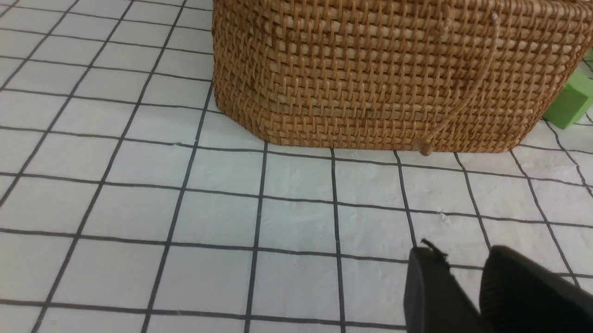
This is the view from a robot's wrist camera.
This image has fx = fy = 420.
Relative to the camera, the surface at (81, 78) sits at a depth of 32.8 cm.
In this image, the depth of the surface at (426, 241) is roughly 26.3 cm.
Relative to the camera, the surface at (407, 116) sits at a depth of 29.5 cm.
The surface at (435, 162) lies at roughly 31.8 cm from the camera.
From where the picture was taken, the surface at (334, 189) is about 28.3 cm away.
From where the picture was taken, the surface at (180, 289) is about 21.7 cm away.
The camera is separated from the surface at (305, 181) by 28.5 cm.
